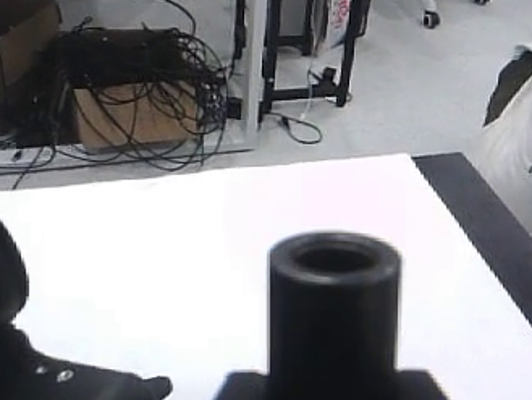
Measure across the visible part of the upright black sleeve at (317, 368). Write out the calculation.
True size ≈ 1.7 cm
Endpoints: (270, 367), (396, 372)
Size in pixels = √((396 − 270)² + (372 − 367)²) = 126 px
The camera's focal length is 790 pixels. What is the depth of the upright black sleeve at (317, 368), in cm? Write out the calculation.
Depth = focal length × true size / size in pixels = 790 × 1.7 / 126 = 10.7 cm
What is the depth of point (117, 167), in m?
2.040
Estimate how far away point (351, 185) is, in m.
0.880
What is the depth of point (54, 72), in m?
2.077
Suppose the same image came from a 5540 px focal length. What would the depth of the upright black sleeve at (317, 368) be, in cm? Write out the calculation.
Depth = focal length × true size / size in pixels = 5540 × 1.7 / 126 = 74.7 cm
